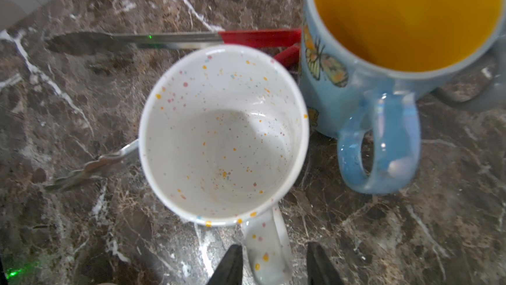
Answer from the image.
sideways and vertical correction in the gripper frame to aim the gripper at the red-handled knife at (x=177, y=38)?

Left: 10.1 centimetres / up: 8.6 centimetres.

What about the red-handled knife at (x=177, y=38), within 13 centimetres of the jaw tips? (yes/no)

No.

